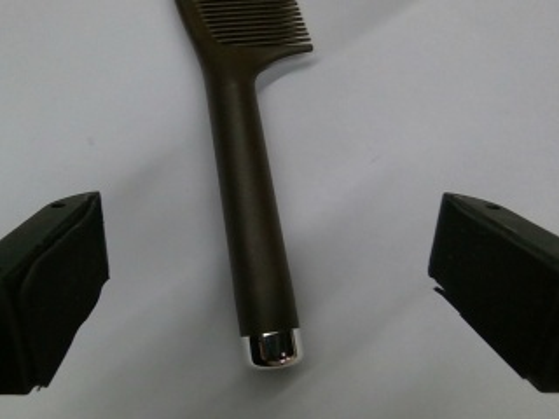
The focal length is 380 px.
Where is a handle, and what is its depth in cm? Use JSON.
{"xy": [264, 292], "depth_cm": 12.1}
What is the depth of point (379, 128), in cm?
14.9
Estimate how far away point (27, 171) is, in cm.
14.5
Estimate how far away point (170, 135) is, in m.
0.15
